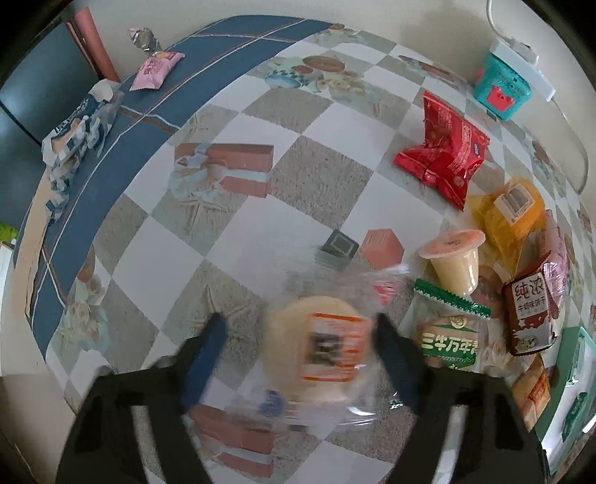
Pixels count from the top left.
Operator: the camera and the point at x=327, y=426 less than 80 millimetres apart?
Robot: No.
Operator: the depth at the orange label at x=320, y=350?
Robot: 95 millimetres.
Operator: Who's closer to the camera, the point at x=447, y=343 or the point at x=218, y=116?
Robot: The point at x=447, y=343.
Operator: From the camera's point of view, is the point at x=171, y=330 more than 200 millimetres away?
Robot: No.
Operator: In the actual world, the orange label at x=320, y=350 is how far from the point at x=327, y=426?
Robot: 74 millimetres.
